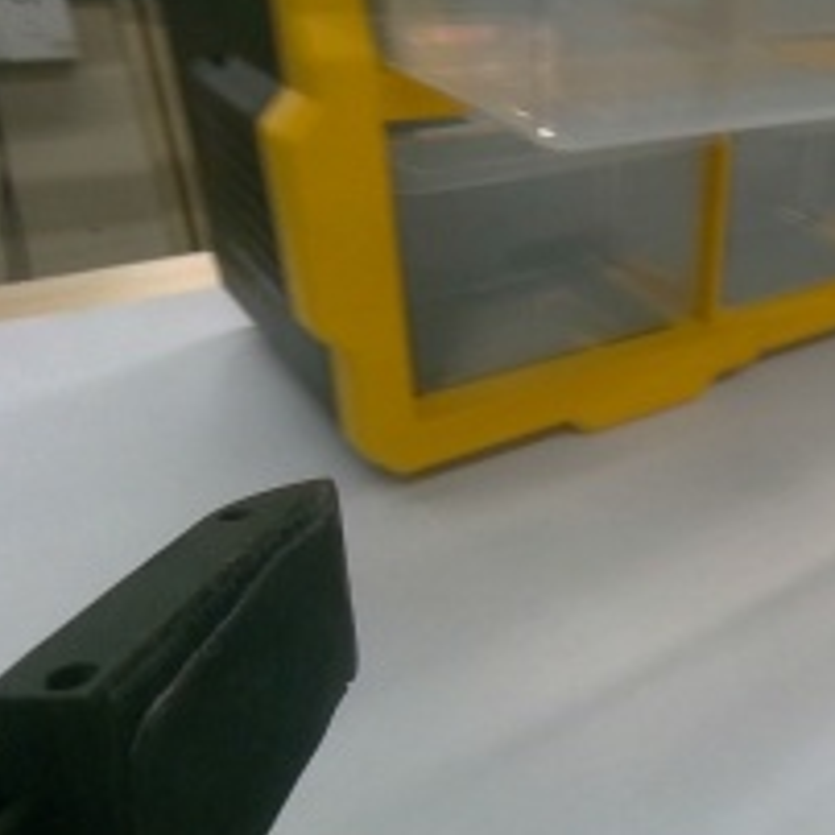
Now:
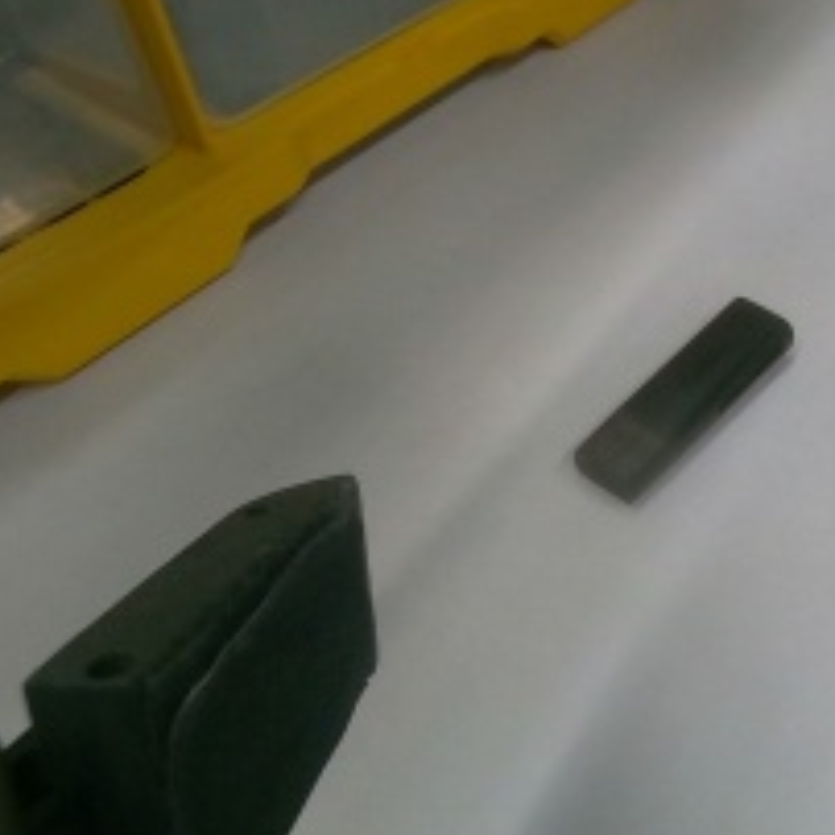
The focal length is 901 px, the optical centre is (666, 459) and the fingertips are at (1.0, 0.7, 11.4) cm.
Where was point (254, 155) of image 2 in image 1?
[733, 332]
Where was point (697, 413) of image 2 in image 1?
out of view
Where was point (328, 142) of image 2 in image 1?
[776, 336]
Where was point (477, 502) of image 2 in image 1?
out of view
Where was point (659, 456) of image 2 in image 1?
out of view
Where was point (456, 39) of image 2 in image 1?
out of view
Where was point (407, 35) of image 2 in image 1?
out of view
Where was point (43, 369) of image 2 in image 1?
[586, 421]
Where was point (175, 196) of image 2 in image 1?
[681, 344]
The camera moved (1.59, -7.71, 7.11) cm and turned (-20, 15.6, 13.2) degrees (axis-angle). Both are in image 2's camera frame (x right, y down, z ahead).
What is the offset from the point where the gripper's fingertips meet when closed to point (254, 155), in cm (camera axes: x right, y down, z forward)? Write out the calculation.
Same point in image 1: (733, 332)
Lens distortion: small
With the camera's turn undone = (733, 332) rotated by (20, -15.6, -13.2) degrees = (401, -10)
Disparity in y = -10 − 155 = -165 px
Pixels from centre = -10 − 459 = -469 px
Depth = (focal length × move down − pixels from centre × move ahead) ÷ disparity = (901 × (-7.71) − (-469) × 7.11) ÷ (-165) = (-6946.71 − (-3334.59)) ÷ (-165) = -3612.12 ÷ (-165) = 21.9 cm
Right of the camera = (x − centre x) × depth ÷ focal length = (254 − 666) × 21.9 ÷ 901 = -10.0 cm
Down from the camera = (y − centre y) × depth ÷ focal length = (155 − 459) × 21.9 ÷ 901 = -7.4 cm
From the fingertips = (right, down, depth) − fingertips = (-10.0, -7.4, 21.9) − (1.0, 0.7, 11.4) = (-11.0, -8.1, 10.5) cm
Would closing now pinch that exact spot? no
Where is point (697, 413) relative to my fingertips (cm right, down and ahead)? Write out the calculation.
Same point in image 1: out of view, so can't triangulate
Depth by eye ≈ 20.0 cm
Right of the camera = (x − centre x) × depth ÷ focal length = (697 − 666) × 20.0 ÷ 901 = 0.7 cm
Down from the camera = (y − centre y) × depth ÷ focal length = (413 − 459) × 20.0 ÷ 901 = -1.0 cm
From the fingertips = (right, down, depth) − fingertips = (0.7, -1.0, 20.0) − (1.0, 0.7, 11.4) = (-0.3, -1.7, 8.6) cm
Would closing now pinch that exact spot? no
